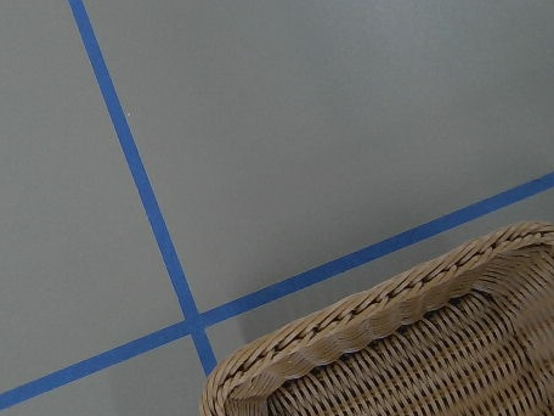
### Would you say pixel (44, 217) or pixel (297, 358) is farther from the camera?
pixel (44, 217)

### Measured from the camera, is pixel (507, 391) farther than pixel (254, 359)?
Yes

### How far is pixel (44, 217) located from pixel (427, 229)? Answer in cm. Number only.
27.4

### Give me the range from the camera to pixel (427, 229). Answer in cm. Number only.
41.3

